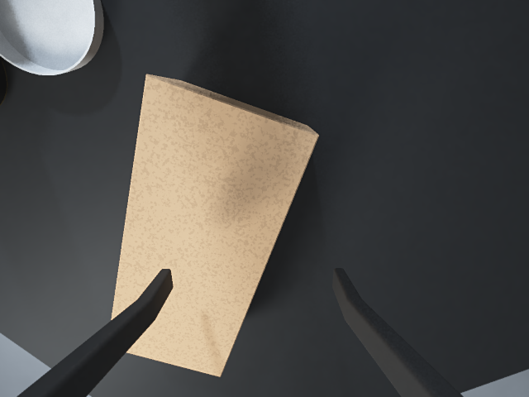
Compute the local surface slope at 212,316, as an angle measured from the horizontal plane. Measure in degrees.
0 deg

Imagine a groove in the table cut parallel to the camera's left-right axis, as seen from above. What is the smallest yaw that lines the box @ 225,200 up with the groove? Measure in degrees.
71 deg

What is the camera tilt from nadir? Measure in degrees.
22 deg

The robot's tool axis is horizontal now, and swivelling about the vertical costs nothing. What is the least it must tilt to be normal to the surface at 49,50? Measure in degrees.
90 deg

